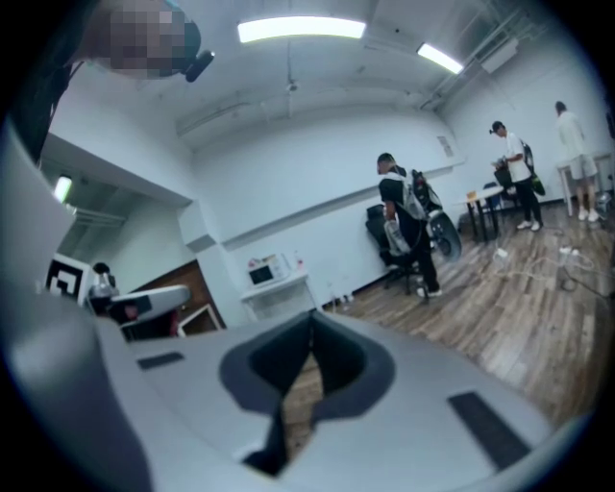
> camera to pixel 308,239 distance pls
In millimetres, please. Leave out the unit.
2038
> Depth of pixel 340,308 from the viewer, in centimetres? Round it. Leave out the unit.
188
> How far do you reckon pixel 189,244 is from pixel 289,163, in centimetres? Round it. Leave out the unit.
176
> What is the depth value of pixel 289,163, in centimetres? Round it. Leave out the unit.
188
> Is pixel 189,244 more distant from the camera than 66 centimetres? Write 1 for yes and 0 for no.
1
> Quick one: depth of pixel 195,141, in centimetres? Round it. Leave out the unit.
158
